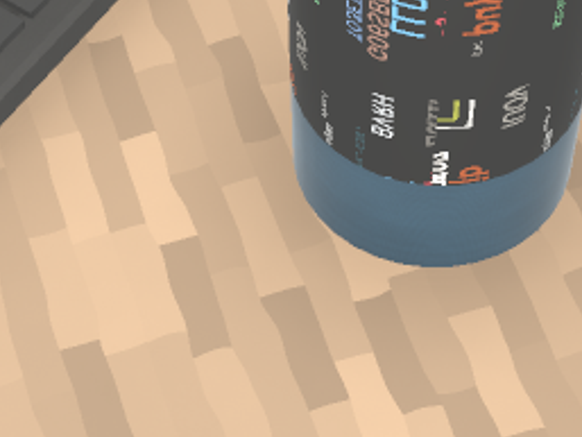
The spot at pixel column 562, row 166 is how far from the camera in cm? 49.7 cm or so.
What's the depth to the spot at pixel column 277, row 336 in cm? Roughly 49.6 cm.
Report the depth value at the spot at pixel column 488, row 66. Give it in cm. About 43.1 cm.
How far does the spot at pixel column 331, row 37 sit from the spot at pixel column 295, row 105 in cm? approx 5.3 cm
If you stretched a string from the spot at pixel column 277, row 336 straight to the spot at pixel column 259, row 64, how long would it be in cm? It comes to 8.8 cm.
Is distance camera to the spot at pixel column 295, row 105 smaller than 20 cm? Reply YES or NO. NO.
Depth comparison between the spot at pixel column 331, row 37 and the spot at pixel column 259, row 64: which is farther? The spot at pixel column 259, row 64 is the more distant one.
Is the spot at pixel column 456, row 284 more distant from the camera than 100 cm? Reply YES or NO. NO.
